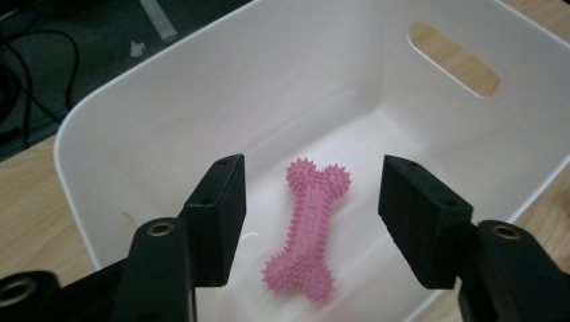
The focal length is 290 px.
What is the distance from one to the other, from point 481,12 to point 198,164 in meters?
0.239

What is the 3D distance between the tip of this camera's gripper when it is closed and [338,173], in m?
0.147

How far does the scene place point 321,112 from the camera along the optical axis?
0.312m

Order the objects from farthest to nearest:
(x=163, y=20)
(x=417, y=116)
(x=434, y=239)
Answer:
(x=163, y=20) > (x=417, y=116) > (x=434, y=239)

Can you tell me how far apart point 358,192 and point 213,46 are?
0.181 metres

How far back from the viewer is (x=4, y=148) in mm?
1073

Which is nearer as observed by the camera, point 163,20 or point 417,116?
point 417,116

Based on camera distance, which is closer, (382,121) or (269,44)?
(269,44)

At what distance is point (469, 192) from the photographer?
250 millimetres

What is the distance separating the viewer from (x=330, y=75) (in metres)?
0.291

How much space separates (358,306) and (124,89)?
0.238m

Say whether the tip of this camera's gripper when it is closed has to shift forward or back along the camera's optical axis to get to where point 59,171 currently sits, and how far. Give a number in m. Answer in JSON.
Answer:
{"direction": "forward", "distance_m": 0.025}

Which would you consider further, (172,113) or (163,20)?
(163,20)

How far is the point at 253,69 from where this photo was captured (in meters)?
0.227

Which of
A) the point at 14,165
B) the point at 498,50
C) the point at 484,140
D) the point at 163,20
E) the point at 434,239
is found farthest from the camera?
the point at 163,20

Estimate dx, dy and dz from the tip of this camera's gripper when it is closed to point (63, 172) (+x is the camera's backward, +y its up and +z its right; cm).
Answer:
(-2.6, 0.2, -11.7)

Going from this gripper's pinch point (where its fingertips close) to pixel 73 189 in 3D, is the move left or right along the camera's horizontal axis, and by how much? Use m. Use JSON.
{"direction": "left", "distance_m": 0.111}

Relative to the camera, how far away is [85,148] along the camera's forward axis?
0.163 metres

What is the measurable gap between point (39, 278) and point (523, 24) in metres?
0.247

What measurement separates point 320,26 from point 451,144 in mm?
157

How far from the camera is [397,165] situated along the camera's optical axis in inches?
3.70

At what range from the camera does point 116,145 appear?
18.7cm

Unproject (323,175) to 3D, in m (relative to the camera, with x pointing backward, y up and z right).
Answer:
(-0.256, -0.012, 0.033)

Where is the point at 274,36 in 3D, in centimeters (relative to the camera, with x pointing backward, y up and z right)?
(-21.7, 9.3, -0.8)

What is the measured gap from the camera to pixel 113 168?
0.616 ft

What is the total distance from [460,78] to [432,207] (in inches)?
12.91

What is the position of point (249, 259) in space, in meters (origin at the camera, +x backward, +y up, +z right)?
(-0.258, -0.087, -0.032)
